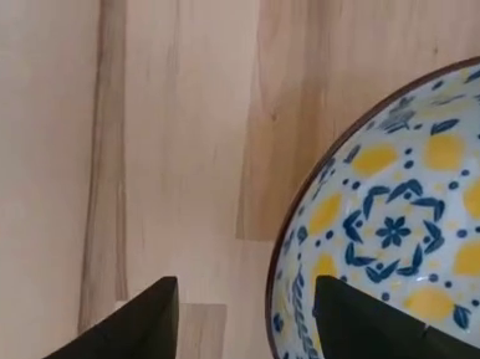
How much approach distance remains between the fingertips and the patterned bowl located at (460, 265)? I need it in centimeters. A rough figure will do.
That'd be 3 centimeters.
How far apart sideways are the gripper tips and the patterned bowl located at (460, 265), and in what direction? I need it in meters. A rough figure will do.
0.08 meters right, roughly.
